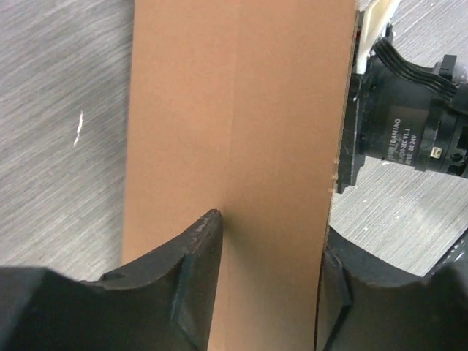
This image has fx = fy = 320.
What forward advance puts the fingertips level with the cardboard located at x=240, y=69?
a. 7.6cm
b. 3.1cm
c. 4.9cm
b. 3.1cm
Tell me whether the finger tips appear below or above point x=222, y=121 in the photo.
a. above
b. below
b. below
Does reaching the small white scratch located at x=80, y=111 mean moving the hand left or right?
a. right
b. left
b. left
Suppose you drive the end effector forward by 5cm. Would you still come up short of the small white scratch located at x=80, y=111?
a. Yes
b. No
a. Yes
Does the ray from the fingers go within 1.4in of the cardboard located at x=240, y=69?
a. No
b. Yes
a. No
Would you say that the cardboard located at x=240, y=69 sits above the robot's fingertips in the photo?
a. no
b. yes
b. yes
